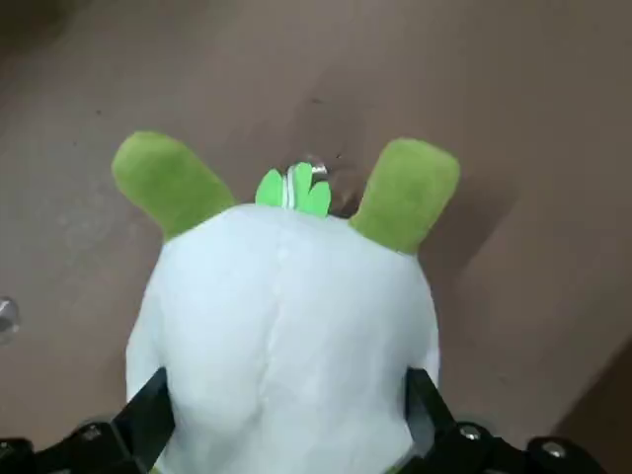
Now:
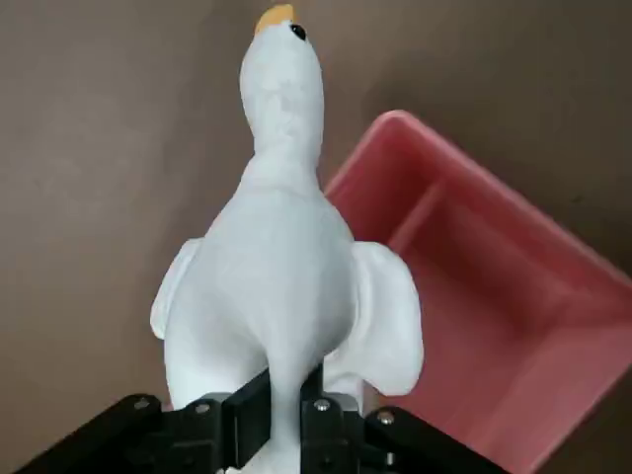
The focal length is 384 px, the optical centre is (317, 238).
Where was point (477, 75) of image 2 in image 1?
out of view
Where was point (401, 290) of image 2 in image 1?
out of view
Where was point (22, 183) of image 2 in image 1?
hidden
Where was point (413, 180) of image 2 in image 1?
out of view
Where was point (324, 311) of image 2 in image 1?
moved
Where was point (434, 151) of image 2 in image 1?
out of view
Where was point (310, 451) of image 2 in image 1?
on the gripper
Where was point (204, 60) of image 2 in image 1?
[500, 239]
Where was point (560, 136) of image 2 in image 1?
out of view
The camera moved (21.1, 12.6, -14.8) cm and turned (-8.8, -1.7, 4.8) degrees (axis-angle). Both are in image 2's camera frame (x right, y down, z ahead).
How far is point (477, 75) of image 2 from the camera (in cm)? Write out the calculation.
Match in image 1: out of view, so can't triangulate
Depth ≈ 34.2 cm
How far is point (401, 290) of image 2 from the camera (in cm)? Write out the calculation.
Match in image 1: out of view, so can't triangulate
Depth ≈ 16.4 cm
